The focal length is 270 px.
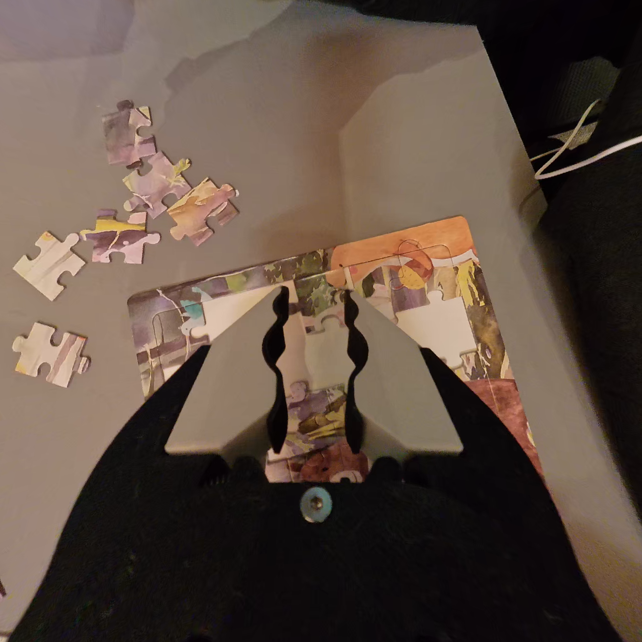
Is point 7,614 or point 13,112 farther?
point 13,112

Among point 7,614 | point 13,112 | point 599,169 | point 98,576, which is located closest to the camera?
point 98,576

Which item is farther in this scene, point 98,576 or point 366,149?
point 366,149

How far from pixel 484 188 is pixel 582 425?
0.153 meters

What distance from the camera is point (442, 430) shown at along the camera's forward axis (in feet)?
0.222

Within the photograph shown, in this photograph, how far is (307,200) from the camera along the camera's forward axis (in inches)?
6.72

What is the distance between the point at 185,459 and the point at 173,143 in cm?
19.7

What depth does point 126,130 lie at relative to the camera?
0.176 m

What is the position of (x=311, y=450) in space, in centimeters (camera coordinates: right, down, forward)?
(-0.5, 7.6, 15.7)

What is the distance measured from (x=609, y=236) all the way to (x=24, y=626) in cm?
22.4

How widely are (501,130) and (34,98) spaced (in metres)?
0.306

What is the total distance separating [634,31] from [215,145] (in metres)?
0.302

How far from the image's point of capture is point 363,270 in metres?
0.166

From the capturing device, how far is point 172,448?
0.063 m

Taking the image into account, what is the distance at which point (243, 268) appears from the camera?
0.168 m

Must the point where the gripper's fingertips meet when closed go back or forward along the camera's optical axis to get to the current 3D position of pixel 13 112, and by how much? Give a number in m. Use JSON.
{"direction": "forward", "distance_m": 0.025}

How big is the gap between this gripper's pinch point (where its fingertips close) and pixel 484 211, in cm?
11.7

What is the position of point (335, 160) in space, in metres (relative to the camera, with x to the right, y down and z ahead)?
(0.009, -0.103, 0.173)

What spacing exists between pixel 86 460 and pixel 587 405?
0.972 feet

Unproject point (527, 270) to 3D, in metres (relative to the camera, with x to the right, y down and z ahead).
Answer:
(0.126, -0.031, 0.165)

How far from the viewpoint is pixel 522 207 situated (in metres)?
0.169

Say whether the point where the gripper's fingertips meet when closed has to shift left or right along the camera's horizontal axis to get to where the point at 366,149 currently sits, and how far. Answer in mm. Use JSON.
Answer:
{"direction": "right", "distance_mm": 29}

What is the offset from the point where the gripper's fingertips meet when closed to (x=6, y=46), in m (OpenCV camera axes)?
(-0.212, -0.171, 0.029)

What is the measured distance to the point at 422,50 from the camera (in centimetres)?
17.8

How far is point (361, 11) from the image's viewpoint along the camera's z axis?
0.179 meters

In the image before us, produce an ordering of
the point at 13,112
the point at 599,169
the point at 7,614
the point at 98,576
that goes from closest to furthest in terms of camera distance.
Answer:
the point at 98,576 → the point at 599,169 → the point at 7,614 → the point at 13,112

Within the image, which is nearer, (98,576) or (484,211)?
(98,576)
